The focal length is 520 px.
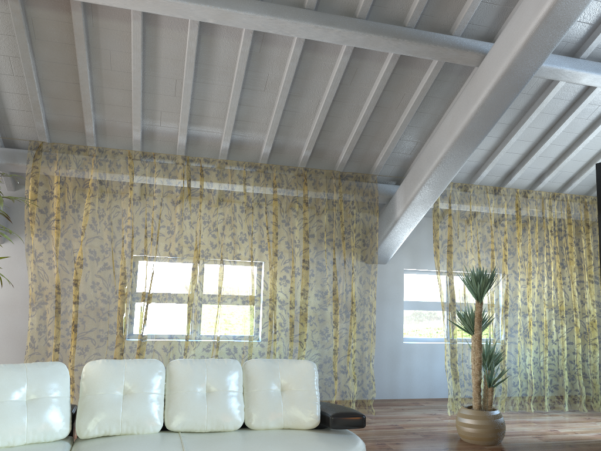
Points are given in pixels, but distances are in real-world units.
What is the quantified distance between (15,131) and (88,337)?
6.35 m

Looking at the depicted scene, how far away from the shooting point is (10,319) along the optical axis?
540 centimetres

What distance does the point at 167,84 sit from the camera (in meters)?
4.61

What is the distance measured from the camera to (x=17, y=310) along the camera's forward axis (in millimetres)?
5421

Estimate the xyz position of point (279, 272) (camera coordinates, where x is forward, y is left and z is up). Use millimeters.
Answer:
(11017, 441, -988)

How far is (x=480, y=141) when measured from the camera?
4.75m

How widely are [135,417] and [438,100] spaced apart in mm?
3867

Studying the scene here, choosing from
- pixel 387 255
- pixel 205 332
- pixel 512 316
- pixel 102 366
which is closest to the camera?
pixel 102 366

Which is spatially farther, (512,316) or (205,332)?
(512,316)

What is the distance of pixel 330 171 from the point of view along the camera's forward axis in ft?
37.6

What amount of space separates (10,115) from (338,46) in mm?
3034

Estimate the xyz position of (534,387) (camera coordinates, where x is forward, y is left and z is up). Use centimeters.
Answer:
(1124, -505, -349)

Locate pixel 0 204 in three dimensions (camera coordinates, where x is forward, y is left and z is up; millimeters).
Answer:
(3461, 1996, 139)

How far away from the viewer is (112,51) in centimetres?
428

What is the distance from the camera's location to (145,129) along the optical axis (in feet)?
16.6

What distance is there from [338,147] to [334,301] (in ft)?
33.0

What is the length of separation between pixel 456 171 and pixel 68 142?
3.81m

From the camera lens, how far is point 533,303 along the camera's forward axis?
40.0ft

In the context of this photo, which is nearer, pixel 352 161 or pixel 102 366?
pixel 102 366

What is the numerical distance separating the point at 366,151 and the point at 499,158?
60.2 inches

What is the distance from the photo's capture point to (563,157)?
5951mm

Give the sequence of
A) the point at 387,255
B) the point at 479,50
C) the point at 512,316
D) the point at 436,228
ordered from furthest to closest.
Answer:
the point at 436,228, the point at 512,316, the point at 387,255, the point at 479,50

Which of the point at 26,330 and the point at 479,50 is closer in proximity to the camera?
the point at 479,50
